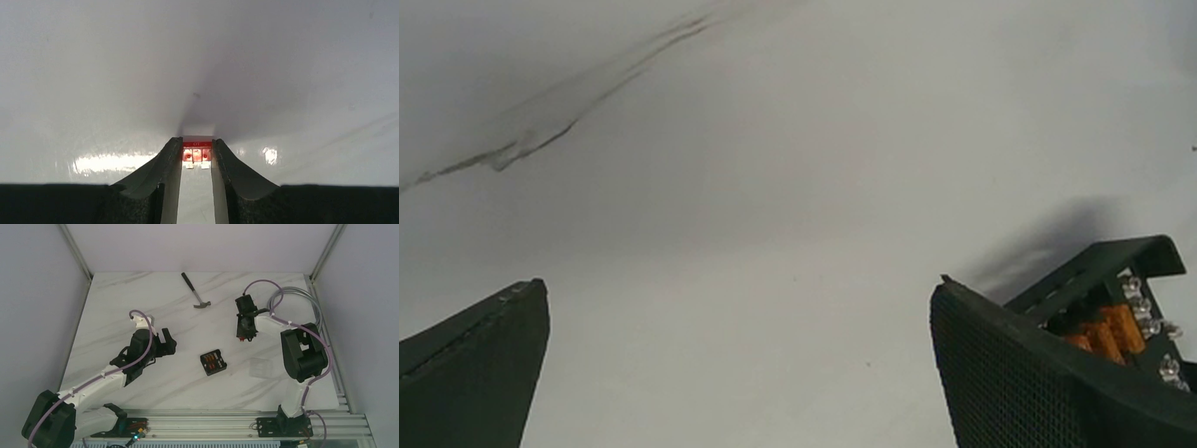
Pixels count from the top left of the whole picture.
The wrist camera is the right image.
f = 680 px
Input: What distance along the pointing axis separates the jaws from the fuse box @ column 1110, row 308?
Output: Roughly 5.7 cm ahead of the tips.
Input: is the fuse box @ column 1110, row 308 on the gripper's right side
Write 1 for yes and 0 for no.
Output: 1
